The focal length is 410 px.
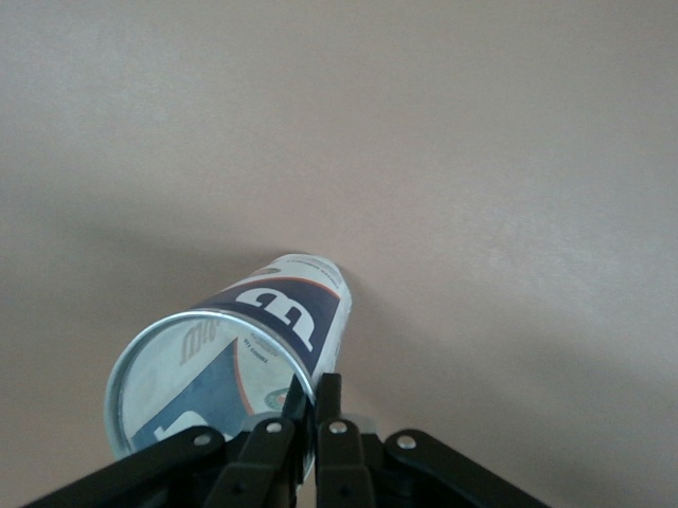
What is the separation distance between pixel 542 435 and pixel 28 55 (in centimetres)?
53.3

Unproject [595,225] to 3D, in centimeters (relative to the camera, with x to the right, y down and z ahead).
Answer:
(21.5, -2.8, 34.5)

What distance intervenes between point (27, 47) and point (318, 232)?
27.2 cm

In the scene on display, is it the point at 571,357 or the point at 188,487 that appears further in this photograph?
the point at 571,357

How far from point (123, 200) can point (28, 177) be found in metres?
0.08

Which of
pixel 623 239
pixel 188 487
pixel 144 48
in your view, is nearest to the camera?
pixel 188 487

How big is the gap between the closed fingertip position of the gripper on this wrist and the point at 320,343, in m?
0.03

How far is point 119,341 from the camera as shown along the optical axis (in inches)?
13.59

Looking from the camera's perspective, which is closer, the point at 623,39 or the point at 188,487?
the point at 188,487

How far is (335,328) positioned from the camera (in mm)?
201

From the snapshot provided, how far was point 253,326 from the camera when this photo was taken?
0.15 meters

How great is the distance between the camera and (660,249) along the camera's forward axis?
1.142ft

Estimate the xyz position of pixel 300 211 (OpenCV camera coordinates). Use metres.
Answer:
(-0.035, -0.039, 0.339)

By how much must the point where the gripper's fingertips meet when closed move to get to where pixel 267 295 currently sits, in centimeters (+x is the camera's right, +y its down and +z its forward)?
(-2.1, -4.6, 1.0)

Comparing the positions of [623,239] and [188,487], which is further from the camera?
[623,239]

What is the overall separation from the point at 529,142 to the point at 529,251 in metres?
0.09

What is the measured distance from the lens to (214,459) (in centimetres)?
10.8

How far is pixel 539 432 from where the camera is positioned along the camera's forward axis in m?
0.36

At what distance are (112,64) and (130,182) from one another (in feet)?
0.31

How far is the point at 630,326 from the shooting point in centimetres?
35.4

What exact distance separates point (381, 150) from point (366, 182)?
0.03 m

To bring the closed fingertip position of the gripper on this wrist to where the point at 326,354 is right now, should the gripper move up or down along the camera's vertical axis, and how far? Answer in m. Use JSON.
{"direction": "up", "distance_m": 0.022}

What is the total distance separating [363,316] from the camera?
1.143 ft

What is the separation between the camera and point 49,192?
0.33 meters

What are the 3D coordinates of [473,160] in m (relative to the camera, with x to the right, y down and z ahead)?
(0.108, -0.081, 0.338)

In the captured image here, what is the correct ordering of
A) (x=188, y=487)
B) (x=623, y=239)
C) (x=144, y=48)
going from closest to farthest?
(x=188, y=487) < (x=144, y=48) < (x=623, y=239)

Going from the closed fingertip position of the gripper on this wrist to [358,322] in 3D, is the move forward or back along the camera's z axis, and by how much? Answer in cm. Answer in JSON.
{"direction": "forward", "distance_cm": 18.4}
